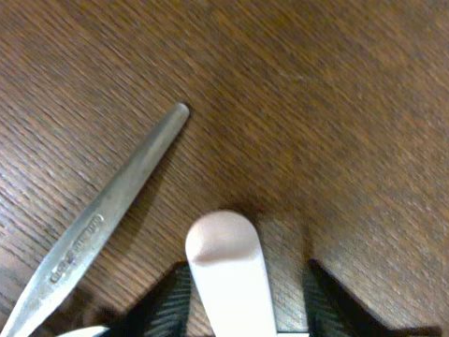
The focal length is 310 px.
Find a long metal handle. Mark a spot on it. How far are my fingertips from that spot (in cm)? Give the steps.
Where the fingertips would meet: pixel (246, 276), depth ≈ 9.5 cm
Long metal handle: pixel (65, 265), depth ≈ 8.6 cm
Forward = object depth − fingertip depth = 8.6 − 9.5 = -0.9 cm
Right of the fingertips ≈ -5.2 cm
Down from the fingertips ≈ -0.6 cm
Total distance = √(forward² + right² + down²) = √((-0.9)² + (-5.2)² + (-0.6)²) = 5.3 cm
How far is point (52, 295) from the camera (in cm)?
8.7
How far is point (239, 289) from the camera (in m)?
0.09
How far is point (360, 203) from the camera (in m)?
0.09
